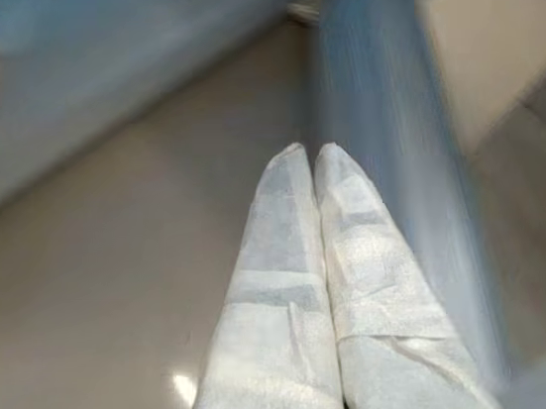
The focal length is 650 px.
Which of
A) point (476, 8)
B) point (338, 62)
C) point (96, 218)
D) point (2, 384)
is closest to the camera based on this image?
point (2, 384)

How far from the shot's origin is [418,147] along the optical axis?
330 mm

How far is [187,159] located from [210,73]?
7.6 centimetres

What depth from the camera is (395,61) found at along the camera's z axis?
36.6cm

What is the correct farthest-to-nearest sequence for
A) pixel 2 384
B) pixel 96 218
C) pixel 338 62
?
1. pixel 338 62
2. pixel 96 218
3. pixel 2 384

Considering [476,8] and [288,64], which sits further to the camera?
[476,8]

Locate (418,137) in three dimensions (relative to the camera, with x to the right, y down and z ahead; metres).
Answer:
(0.075, -0.035, 0.335)

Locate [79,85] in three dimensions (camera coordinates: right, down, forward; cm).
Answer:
(-9.0, -5.5, 29.7)

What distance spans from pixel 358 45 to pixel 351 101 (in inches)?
1.53

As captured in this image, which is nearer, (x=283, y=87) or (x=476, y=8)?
(x=283, y=87)

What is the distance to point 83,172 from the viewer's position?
32.9cm

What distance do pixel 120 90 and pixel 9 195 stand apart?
2.91 inches

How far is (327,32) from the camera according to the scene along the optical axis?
0.41m

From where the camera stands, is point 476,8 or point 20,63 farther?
point 476,8

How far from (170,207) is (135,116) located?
0.209 feet

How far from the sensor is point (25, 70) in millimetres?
288

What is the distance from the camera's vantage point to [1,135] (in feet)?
0.87

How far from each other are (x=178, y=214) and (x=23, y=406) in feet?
0.40

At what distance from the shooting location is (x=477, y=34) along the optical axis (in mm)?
570

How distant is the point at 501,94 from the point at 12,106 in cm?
38.7

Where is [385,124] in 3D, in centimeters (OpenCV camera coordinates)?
(5.9, -4.2, 34.0)

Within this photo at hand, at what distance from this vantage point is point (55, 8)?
0.32 m

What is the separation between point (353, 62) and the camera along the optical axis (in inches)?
14.89
